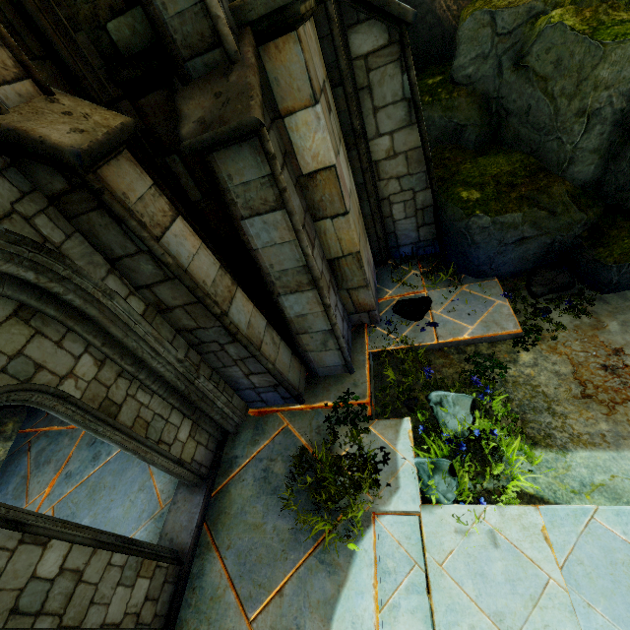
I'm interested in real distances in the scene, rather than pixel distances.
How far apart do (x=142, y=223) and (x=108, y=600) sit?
3.44 metres

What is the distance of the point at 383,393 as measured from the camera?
468 cm

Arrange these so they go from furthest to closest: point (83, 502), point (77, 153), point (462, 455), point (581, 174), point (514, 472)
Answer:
point (83, 502) > point (581, 174) > point (462, 455) > point (514, 472) > point (77, 153)

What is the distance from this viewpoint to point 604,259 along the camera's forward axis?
14.2 ft

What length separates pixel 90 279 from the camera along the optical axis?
2.90 meters

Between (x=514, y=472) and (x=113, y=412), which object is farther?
(x=514, y=472)

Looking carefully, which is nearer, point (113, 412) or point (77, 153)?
point (77, 153)

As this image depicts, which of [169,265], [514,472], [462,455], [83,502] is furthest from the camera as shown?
[83,502]

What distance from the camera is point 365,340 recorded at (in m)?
5.29

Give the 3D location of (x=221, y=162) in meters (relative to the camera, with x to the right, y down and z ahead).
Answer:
(-0.91, -1.50, 3.10)

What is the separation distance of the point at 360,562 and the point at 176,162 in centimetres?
490

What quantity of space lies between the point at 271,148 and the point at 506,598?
15.1ft

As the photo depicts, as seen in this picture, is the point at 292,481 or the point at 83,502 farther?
the point at 83,502

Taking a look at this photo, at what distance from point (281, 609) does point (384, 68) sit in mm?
6622

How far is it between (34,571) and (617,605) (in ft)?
15.3

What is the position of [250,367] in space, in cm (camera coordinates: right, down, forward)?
(-87, 71, 425)

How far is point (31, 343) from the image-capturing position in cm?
263

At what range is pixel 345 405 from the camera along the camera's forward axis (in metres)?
4.48

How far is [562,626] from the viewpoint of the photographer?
259 centimetres

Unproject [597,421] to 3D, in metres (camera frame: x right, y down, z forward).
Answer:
(3.27, 1.24, 3.65)

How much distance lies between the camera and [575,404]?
12.6 feet

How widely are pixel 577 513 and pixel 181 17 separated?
18.7 ft

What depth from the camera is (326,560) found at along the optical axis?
3.41m
